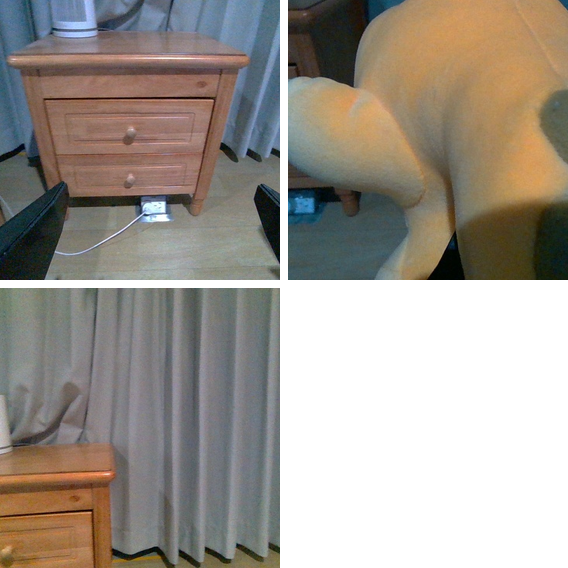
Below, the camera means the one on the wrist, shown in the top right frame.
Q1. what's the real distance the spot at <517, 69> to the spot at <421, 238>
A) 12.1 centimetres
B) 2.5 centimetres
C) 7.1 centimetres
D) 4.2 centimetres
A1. C

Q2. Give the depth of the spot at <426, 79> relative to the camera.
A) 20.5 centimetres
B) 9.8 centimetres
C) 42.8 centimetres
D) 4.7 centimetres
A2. B

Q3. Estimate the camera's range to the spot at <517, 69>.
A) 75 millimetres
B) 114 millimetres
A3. A

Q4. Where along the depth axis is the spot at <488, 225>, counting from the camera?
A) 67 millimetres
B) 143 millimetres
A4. A

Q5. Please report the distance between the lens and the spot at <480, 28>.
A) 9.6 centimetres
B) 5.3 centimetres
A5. A

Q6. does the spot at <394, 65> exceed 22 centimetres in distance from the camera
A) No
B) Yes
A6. A

